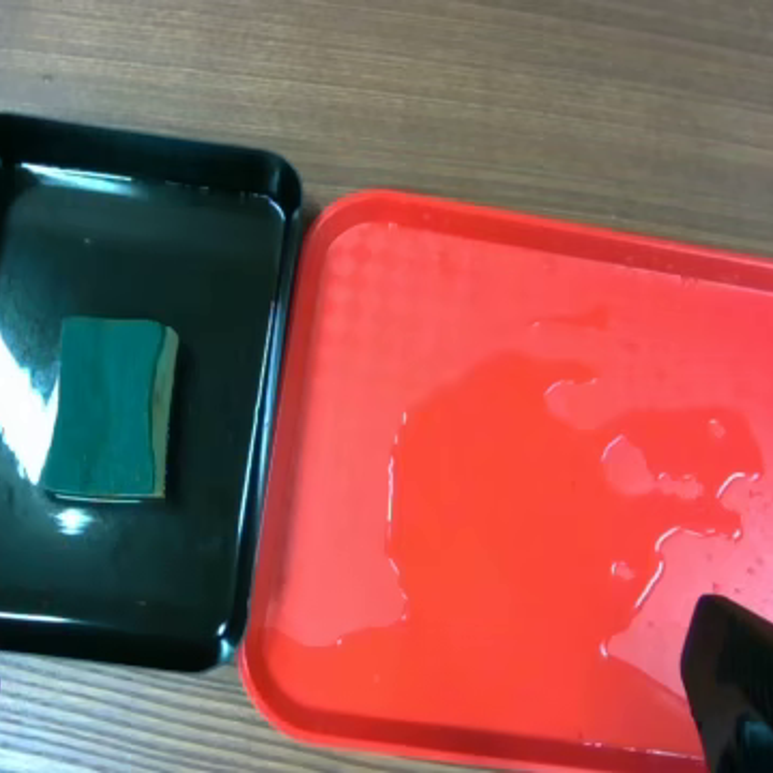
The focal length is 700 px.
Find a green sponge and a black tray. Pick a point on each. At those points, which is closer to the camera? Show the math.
Green sponge: at (106, 458), depth ≈ 34.9 cm
Black tray: at (101, 224), depth ≈ 39.8 cm
Comparison: 34.9 < 39.8
Closer: green sponge
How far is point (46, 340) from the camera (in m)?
0.384
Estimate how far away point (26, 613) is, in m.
0.357
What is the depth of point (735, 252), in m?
0.435
